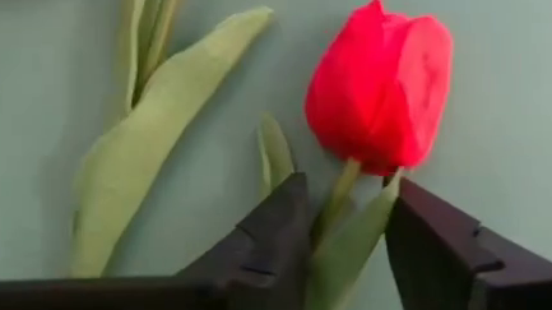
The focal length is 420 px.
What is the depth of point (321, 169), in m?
0.11
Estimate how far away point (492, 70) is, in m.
0.12
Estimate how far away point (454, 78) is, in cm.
12.1
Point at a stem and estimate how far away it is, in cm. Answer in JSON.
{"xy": [337, 204], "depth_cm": 10.2}
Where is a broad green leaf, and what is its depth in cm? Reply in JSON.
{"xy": [274, 149], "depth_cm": 11.2}
